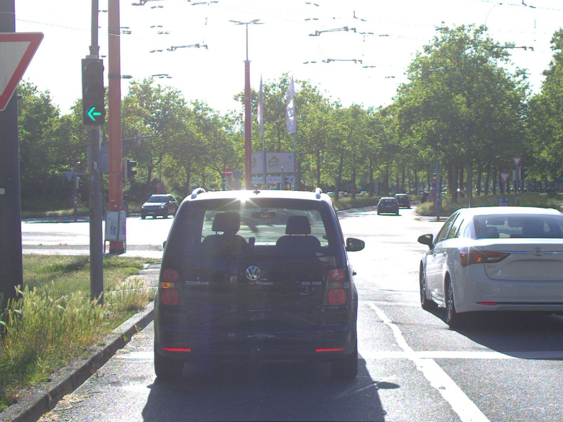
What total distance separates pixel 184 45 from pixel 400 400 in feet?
71.1

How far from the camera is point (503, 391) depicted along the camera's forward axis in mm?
9753

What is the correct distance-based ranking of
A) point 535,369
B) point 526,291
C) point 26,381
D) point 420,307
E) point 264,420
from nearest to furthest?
point 264,420
point 26,381
point 535,369
point 526,291
point 420,307

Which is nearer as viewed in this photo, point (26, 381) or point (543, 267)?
point (26, 381)

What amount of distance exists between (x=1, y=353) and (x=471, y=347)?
497 centimetres

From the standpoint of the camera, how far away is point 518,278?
526 inches

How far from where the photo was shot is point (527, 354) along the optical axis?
12.5m

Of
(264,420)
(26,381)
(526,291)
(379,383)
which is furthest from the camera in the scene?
(526,291)

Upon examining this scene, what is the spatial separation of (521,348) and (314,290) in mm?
3963

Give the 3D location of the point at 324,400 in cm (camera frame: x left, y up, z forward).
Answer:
(-34, -145, 928)

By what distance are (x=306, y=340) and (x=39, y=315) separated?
111 inches

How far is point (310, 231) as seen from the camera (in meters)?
11.3

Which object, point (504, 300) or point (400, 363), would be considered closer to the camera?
point (400, 363)

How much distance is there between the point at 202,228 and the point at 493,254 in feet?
12.2

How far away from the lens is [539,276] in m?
13.5

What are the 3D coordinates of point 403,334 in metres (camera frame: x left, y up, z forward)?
(-1.39, -1.41, 13.79)

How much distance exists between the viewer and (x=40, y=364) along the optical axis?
32.7 feet

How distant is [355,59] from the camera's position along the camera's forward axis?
33285mm

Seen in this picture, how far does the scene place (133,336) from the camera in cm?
1257

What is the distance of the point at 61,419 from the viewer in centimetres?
846

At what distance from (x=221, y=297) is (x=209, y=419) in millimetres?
1218

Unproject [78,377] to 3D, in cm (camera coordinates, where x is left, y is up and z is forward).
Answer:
(161, -131, 960)
